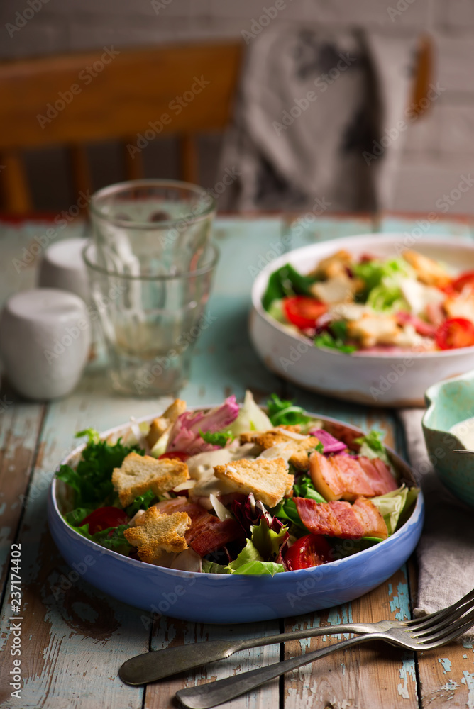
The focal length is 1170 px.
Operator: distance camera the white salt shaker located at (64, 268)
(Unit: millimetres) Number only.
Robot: 888
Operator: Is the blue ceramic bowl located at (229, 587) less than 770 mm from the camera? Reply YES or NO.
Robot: YES.
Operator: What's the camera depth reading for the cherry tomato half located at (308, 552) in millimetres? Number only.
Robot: 606
